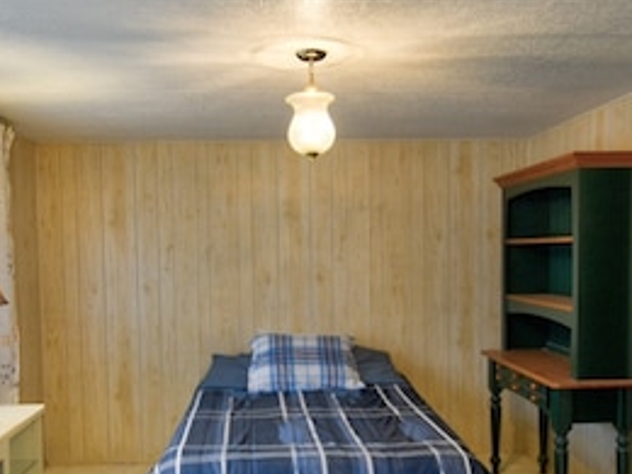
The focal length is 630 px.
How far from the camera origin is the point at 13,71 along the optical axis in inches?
106

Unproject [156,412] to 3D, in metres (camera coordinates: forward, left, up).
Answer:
(4.29, 1.11, -1.22)

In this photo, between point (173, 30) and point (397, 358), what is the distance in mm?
2889

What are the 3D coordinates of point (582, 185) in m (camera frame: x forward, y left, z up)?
(3.22, -1.33, 0.24)

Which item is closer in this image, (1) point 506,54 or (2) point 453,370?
(1) point 506,54

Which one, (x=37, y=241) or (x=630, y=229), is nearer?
(x=630, y=229)

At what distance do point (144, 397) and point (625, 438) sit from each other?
117 inches

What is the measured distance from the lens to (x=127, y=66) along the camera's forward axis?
8.56 ft

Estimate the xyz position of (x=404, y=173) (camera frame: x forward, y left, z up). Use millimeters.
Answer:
(4433, -609, 424)

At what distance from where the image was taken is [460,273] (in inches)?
175

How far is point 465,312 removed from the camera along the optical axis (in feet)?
14.5

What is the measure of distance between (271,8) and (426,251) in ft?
8.88

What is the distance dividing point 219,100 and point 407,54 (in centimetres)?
108

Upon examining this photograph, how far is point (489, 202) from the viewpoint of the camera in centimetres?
447

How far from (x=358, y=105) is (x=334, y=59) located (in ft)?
2.78

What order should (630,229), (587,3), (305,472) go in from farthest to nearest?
(630,229) > (305,472) > (587,3)

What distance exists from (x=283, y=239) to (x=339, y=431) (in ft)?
5.69

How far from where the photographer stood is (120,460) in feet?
14.0

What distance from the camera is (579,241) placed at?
3207 millimetres

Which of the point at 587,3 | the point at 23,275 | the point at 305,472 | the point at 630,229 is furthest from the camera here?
the point at 23,275

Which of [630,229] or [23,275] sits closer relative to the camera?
[630,229]

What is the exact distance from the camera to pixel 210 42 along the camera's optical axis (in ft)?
7.63

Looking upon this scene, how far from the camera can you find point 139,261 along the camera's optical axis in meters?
4.31
